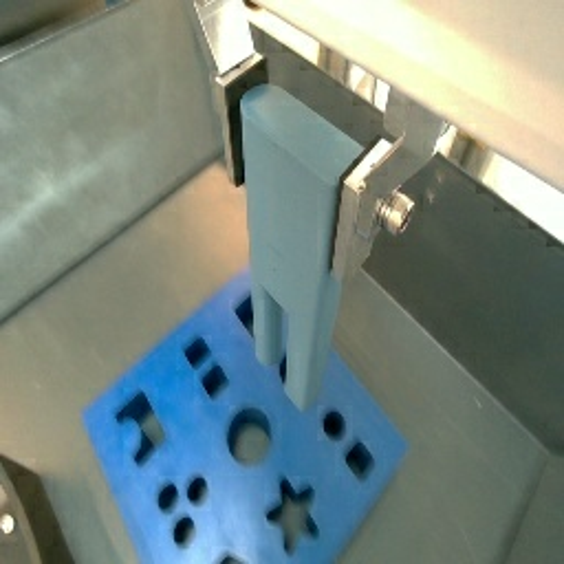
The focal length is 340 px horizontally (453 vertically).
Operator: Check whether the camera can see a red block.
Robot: no
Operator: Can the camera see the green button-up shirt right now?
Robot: no
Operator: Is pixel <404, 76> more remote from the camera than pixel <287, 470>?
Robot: no
